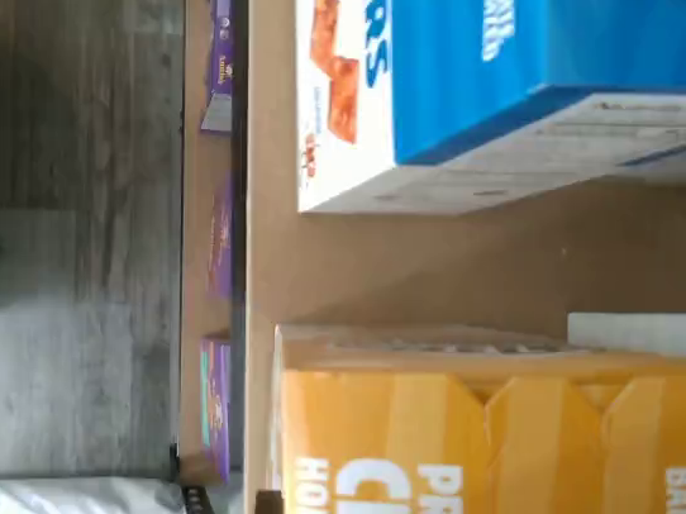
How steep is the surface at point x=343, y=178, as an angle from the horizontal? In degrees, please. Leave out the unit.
90
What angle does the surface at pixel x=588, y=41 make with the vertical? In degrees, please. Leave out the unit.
77
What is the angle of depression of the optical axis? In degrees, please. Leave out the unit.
75
